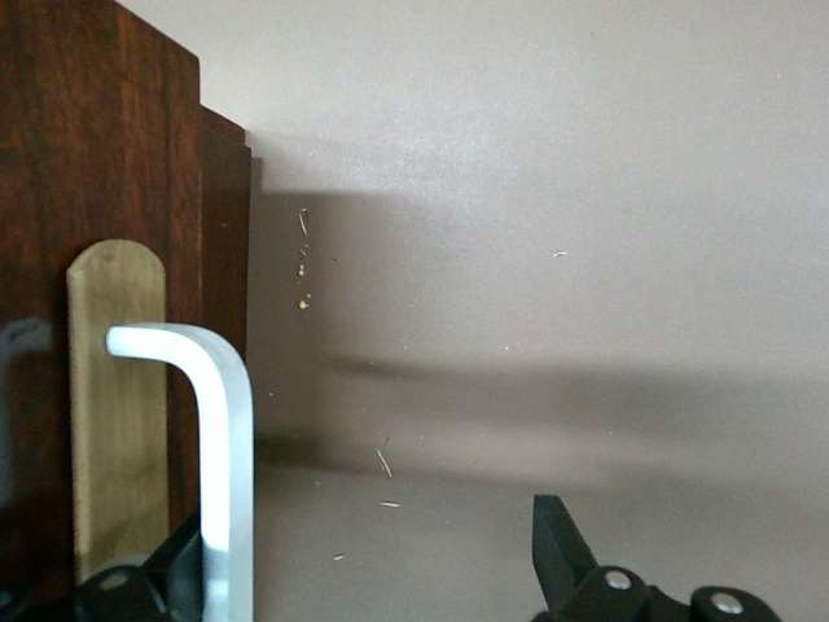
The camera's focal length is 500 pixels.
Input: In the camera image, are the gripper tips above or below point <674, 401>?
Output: below
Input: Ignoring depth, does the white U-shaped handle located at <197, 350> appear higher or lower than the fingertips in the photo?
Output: higher
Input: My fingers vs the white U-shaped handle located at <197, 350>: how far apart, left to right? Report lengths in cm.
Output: 4.4 cm left
